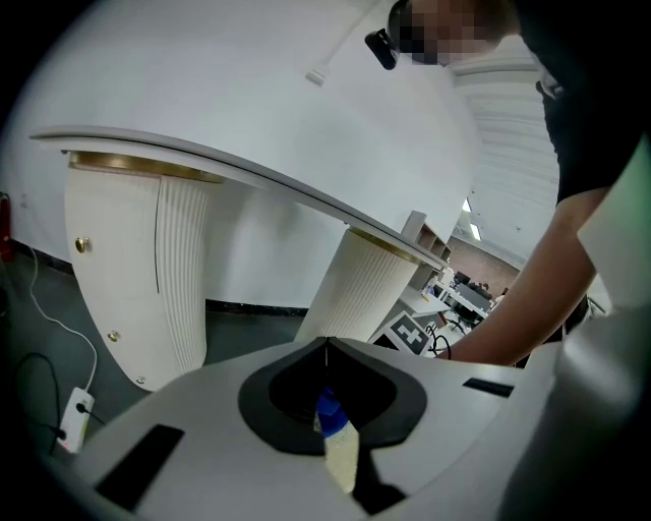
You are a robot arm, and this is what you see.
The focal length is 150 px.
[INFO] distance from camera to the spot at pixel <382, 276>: 44.1 centimeters
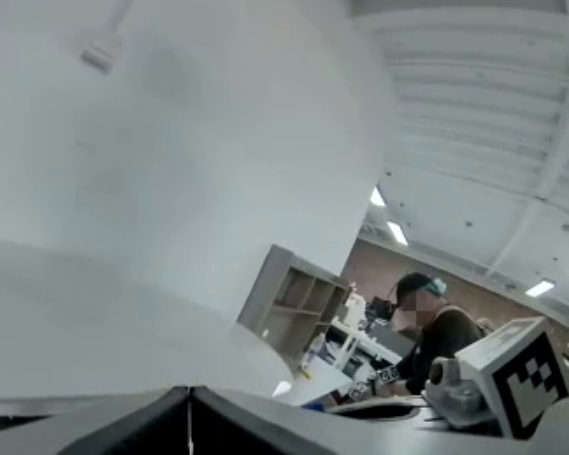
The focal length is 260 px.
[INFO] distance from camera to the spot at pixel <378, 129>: 205.4 centimeters
